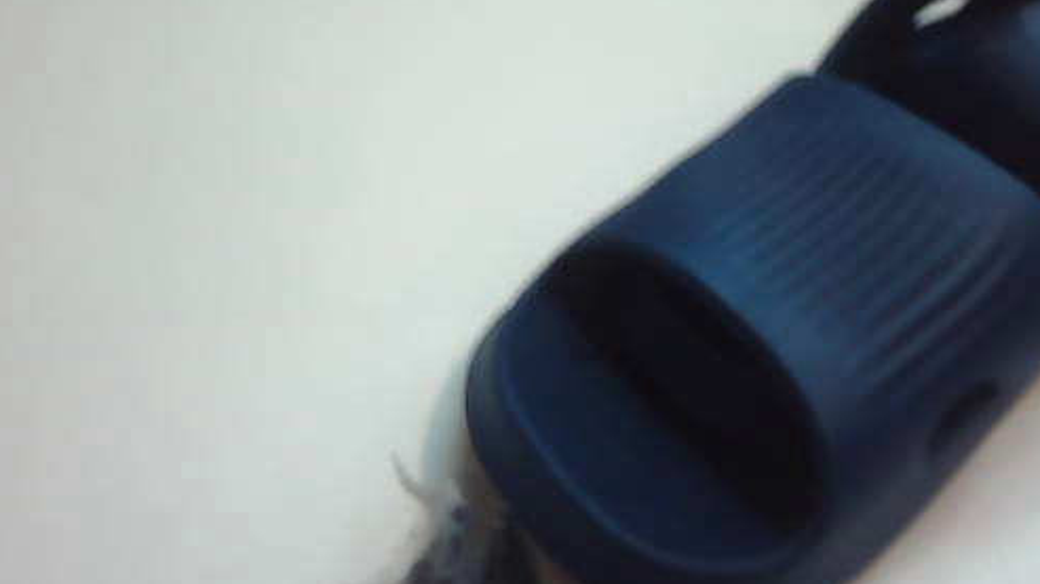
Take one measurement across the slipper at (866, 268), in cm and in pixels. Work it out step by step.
Physical size ≈ 10.0 cm
Opposite edges: (729, 131), (1005, 407)
Size in the image = √((1005 − 729)² + (407 − 131)²) = 390 px
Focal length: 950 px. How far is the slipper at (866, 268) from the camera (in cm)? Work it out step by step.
Distance = focal length × physical size ÷ size in the image = 950 × 10.0 ÷ 390 = 24.4 cm
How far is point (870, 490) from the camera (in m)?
0.212
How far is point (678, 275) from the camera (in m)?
0.232
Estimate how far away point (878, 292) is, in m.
0.227
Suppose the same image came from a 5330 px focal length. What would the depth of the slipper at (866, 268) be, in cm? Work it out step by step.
Distance = focal length × physical size ÷ size in the image = 5330 × 10.0 ÷ 390 = 136.7 cm
